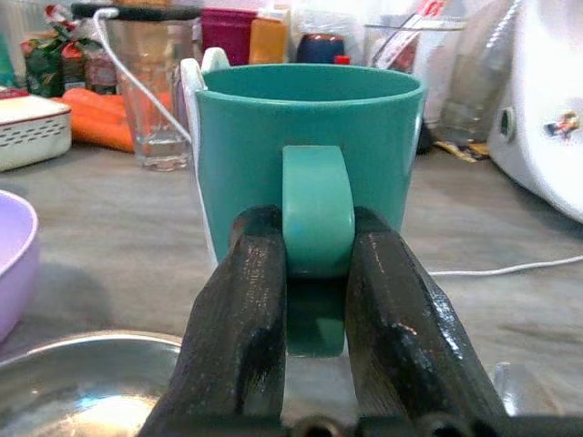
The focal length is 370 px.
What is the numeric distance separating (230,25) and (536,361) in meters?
0.54

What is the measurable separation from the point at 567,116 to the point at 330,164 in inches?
13.62

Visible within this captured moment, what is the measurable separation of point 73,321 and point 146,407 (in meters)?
0.09

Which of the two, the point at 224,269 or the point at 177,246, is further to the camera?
the point at 177,246

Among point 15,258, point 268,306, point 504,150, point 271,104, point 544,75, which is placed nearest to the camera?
point 268,306

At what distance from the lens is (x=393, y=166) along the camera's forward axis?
119 millimetres

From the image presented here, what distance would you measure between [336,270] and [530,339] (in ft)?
0.66

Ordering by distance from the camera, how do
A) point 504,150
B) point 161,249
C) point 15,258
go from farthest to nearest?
point 504,150 > point 161,249 > point 15,258

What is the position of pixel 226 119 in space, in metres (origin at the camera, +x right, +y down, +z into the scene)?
(-0.019, -0.027, 0.104)

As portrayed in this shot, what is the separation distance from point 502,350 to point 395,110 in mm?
172

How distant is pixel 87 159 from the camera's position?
0.43m

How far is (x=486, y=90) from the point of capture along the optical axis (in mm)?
521

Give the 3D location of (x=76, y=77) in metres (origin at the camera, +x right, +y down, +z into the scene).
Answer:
(-0.330, -0.210, 0.563)

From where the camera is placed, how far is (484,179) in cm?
43.8

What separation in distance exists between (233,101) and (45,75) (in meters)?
0.60

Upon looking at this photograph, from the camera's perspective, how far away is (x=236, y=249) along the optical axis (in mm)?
73

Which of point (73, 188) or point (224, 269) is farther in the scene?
point (73, 188)

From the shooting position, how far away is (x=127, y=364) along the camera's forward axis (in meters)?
0.16

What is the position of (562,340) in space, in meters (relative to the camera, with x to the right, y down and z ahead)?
(0.158, 0.074, 0.218)

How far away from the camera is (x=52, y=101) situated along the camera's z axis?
422 millimetres

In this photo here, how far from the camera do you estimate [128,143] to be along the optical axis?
44.9cm

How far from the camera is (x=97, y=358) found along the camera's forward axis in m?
0.17

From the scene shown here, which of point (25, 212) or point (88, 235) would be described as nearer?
point (25, 212)
